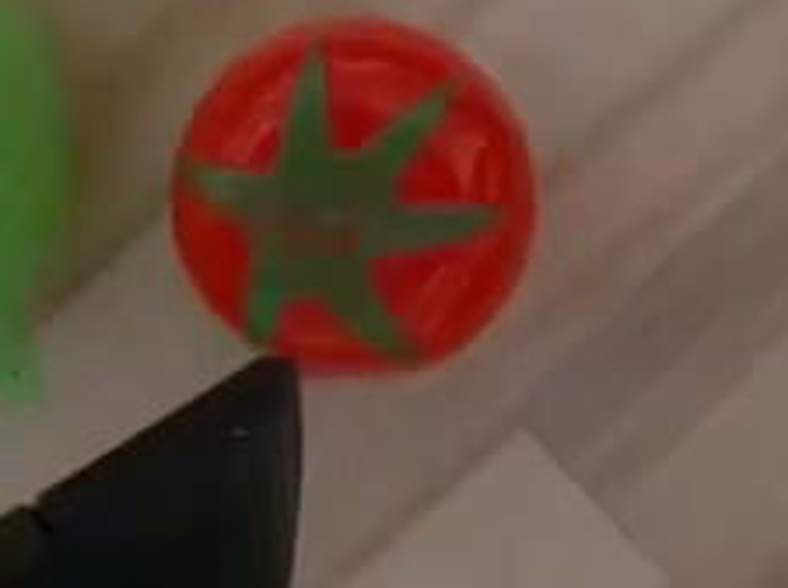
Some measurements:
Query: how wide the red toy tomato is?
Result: About 5.1 centimetres
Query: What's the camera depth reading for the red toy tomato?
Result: About 15.4 centimetres
